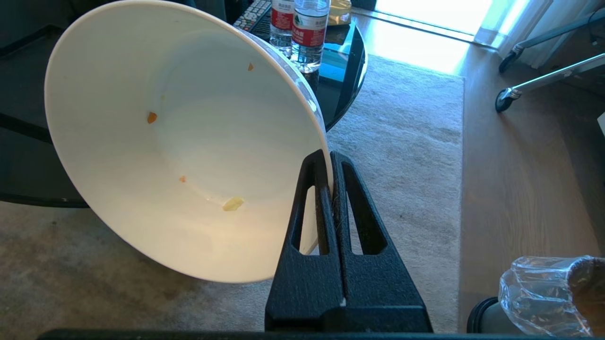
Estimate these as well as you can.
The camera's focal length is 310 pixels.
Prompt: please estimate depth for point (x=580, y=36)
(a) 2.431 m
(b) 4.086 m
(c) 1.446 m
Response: c

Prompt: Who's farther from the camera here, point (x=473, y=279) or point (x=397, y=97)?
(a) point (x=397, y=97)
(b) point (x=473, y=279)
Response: a

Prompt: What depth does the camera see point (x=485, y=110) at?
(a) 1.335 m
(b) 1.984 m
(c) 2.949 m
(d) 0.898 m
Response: a

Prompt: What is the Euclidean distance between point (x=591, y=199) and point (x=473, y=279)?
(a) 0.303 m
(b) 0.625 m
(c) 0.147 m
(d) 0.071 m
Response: b

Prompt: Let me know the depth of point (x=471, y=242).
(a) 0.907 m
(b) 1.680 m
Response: a

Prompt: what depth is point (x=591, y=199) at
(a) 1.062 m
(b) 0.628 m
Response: a

